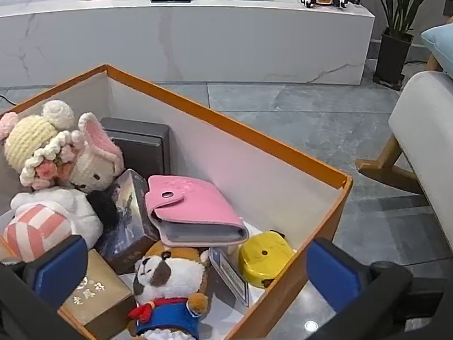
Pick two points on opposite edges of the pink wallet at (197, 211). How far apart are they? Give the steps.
Real size: about 7.3 cm
Opposite edges: (148, 210), (234, 212)
Size in pixels = sqrt((234 - 148)^2 + (212 - 210)^2) = 86 px
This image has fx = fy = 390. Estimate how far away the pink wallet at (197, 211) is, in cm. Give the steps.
Distance = focal length * real size / size in pixels = 390 * 7.3 / 86 = 33.1 cm
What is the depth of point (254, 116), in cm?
128.5
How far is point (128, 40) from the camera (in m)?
1.345
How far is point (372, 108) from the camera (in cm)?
135.7
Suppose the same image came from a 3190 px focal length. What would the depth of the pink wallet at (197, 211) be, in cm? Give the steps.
Distance = focal length * real size / size in pixels = 3190 * 7.3 / 86 = 270.8 cm
